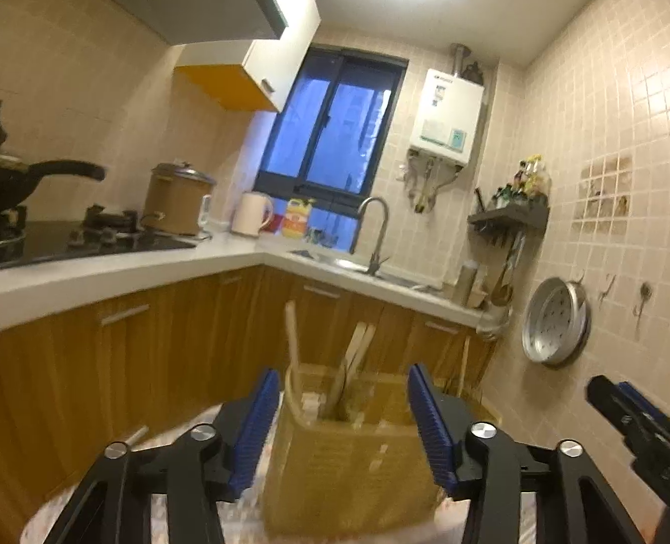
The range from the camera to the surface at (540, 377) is 773 mm.
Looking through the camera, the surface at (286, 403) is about 192 mm away.
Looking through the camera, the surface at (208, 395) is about 999 mm away.
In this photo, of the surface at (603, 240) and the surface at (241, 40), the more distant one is the surface at (241, 40).
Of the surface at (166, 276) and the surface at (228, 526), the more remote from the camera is the surface at (166, 276).
